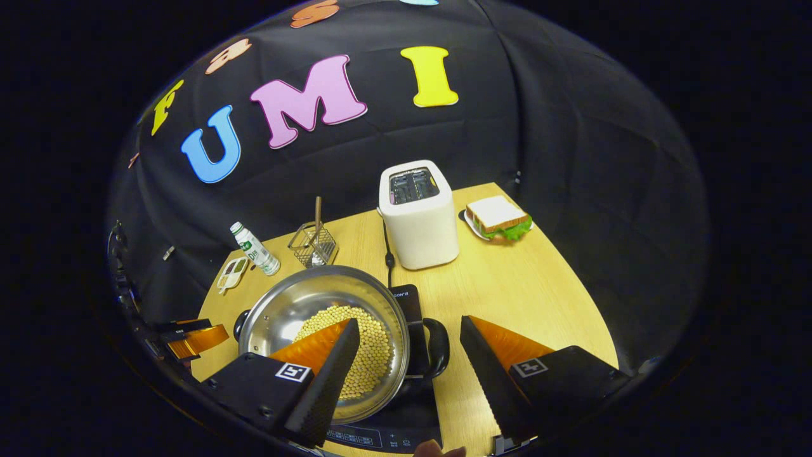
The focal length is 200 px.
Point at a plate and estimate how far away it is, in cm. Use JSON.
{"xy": [471, 226], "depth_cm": 45.4}
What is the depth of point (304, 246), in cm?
42.1
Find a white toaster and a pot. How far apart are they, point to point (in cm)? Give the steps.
White toaster: pixel (419, 212), depth ≈ 31.6 cm
Pot: pixel (285, 301), depth ≈ 28.9 cm
Difference in the image plane ≈ 28.3 cm
Depth difference = 31.6 - 28.9 = 2.7 cm
Total distance = √(difference in the image plane² + depth difference²) = √(28.3² + 2.7²) = 28.4 cm
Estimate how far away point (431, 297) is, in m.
0.352
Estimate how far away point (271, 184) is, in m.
0.657
